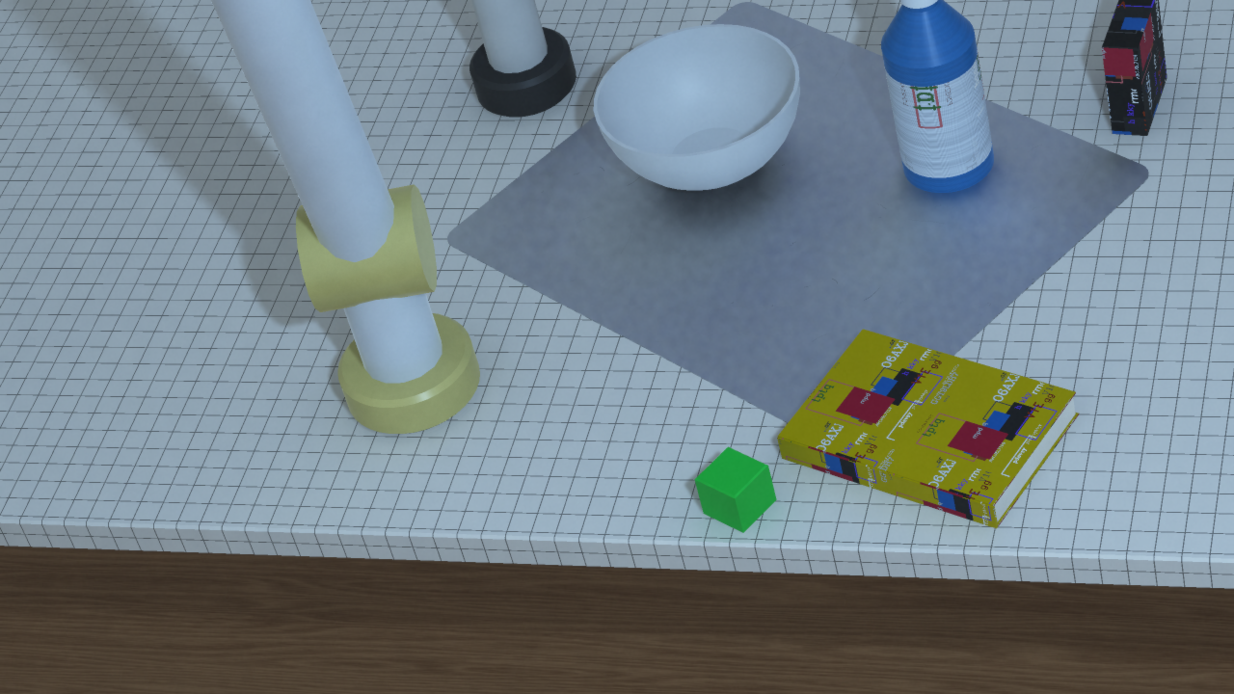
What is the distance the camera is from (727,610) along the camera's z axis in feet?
9.762

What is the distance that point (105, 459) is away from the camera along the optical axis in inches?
92.67

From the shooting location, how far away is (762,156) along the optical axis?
7.848 feet

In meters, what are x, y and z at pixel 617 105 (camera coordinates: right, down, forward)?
(0.000, -0.190, 2.470)

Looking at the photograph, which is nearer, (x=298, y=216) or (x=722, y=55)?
(x=298, y=216)

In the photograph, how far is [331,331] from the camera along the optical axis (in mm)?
2410

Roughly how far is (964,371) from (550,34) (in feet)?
1.805

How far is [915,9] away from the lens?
7.523ft

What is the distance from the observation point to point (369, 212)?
217.7 cm

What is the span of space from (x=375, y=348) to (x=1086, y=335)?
0.512 metres

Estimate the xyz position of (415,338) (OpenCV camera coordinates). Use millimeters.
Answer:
(-147, -6, 2276)

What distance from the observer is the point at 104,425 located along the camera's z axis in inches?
93.79

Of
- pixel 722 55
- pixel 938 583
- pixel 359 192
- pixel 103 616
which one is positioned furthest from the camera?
pixel 103 616

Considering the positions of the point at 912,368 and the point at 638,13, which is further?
the point at 638,13

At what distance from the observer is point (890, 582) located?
9.710 ft

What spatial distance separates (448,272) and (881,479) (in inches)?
17.48

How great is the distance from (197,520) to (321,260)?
223 millimetres
